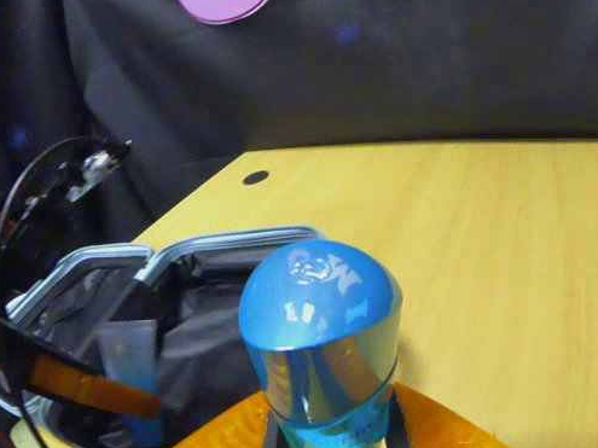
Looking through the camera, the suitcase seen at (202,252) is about 476 millimeters away.
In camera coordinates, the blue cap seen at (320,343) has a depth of 77 millimeters.
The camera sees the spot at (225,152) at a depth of 935 millimeters.
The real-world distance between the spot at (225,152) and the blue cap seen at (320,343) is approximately 908 millimeters.
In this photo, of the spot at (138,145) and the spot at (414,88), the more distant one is the spot at (138,145).
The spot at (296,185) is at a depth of 697 millimeters.
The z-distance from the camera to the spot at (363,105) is 684 millimeters.
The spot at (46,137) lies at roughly 833 millimeters from the camera.
